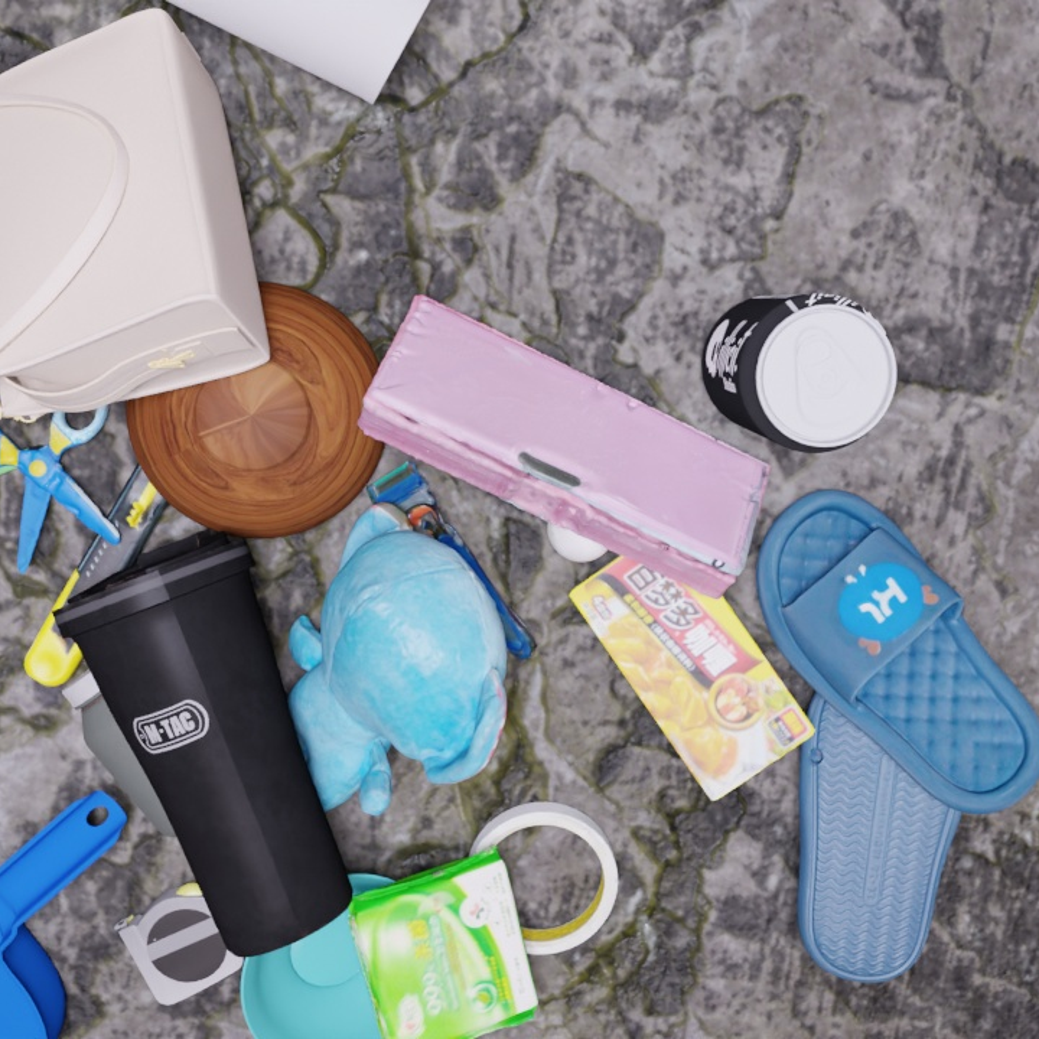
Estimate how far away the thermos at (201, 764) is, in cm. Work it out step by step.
Edge pixels: (141, 557), (330, 921)
True size across the view ≈ 22.1 cm
Size in pixels = √((330 - 141)² + (921 - 557)²) = 410 px
Focal length ≈ 1320 px
Depth = focal length × true size / size in pixels = 1320 × 22.1 / 410 = 71.2 cm
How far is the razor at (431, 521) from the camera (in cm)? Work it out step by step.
Edge pixels: (390, 470), (520, 660)
True size across the view ≈ 13.7 cm
Size in pixels = √((520 - 390)² + (660 - 470)²) = 230 px
Depth = focal length × true size / size in pixels = 1320 × 13.7 / 230 = 78.6 cm
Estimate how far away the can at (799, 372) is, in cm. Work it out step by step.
Edge pixels: (702, 371), (898, 371)
True size across the view ≈ 10.6 cm
Size in pixels = 898 - 702 = 196 px
Depth = focal length × true size / size in pixels = 1320 × 10.6 / 196 = 71.4 cm
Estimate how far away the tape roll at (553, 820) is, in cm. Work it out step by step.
Edge pixels: (512, 807), (588, 940)
True size across the view ≈ 9.5 cm
Size in pixels = √((588 - 512)² + (940 - 807)²) = 153 px
Depth = focal length × true size / size in pixels = 1320 × 9.5 / 153 = 82.0 cm
